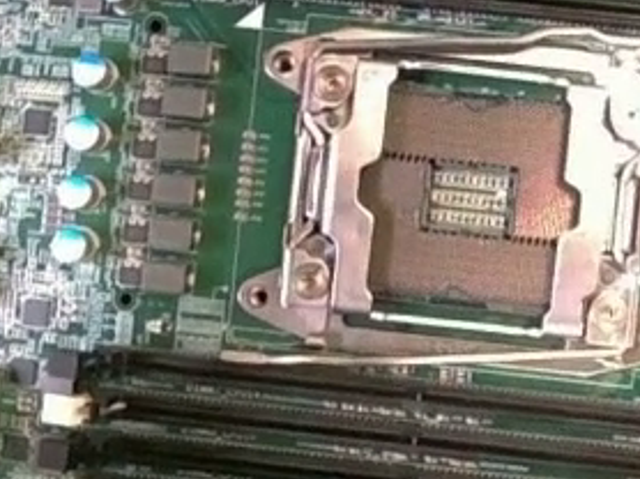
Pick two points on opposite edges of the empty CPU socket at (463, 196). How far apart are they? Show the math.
Physical size ≈ 7.3 cm
Opposite edges: (455, 348), (472, 37)
Size in pixels = sqrt((472 - 455)^2 + (348 - 37)^2) = 311 px
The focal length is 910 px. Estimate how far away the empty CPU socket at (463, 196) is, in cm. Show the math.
Depth = focal length * physical size / size in pixels = 910 * 7.3 / 311 = 21.4 cm
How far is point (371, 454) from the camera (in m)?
0.213
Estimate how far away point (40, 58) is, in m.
0.220
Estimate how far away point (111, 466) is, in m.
0.209
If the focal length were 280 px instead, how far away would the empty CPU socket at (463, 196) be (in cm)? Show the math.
Depth = focal length * physical size / size in pixels = 280 * 7.3 / 311 = 6.6 cm
